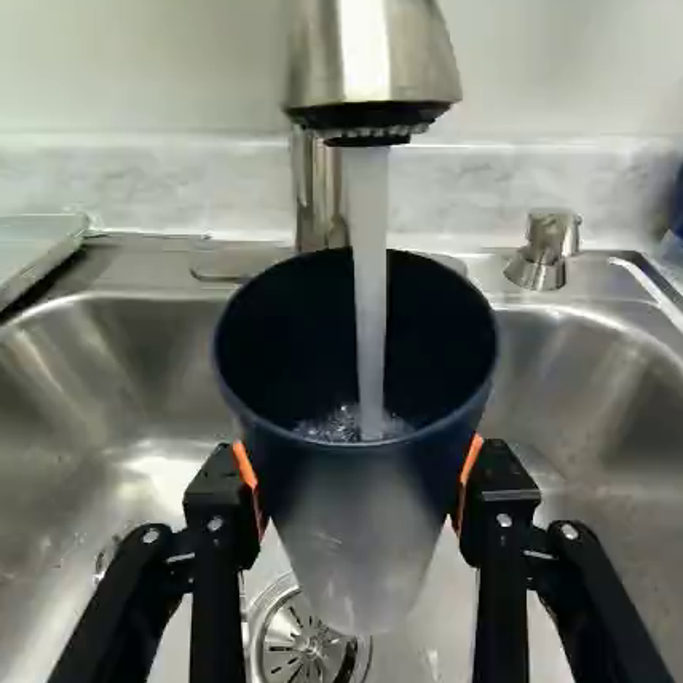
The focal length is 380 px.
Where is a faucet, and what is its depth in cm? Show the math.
Pixel: (371, 78)
Edges: (283, 104), (452, 104)
Size in pixels = 452 − 283 = 169 px
Actual size ≈ 4.4 cm
Distance = focal length × actual size ÷ size in pixels = 380 × 4.4 ÷ 169 = 9.9 cm
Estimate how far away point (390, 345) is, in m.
0.15
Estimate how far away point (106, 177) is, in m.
0.40
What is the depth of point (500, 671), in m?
0.08
